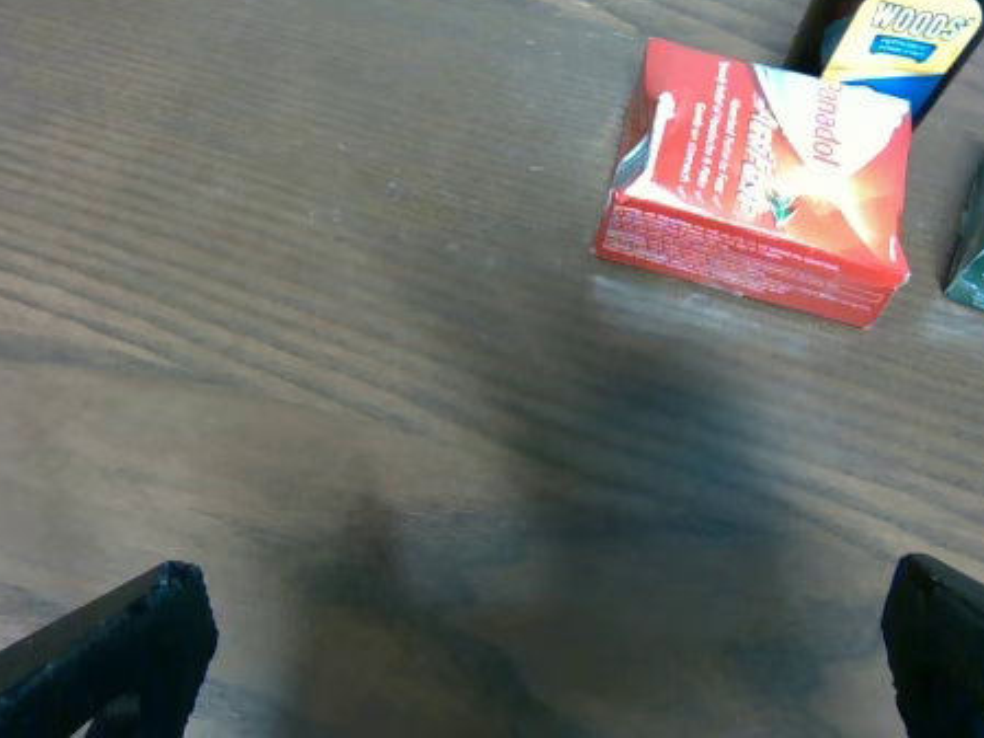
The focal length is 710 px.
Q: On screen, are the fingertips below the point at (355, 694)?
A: No
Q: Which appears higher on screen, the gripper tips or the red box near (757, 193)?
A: The red box near (757, 193)
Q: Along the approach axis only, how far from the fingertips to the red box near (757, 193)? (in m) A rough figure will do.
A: 0.13 metres
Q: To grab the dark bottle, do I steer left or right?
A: Right
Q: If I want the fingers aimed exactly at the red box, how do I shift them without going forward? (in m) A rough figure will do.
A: Right 0.06 metres / up 0.02 metres
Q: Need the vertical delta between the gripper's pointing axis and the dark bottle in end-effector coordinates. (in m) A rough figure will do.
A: Up 0.07 metres
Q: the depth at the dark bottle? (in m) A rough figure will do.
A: 0.20 metres
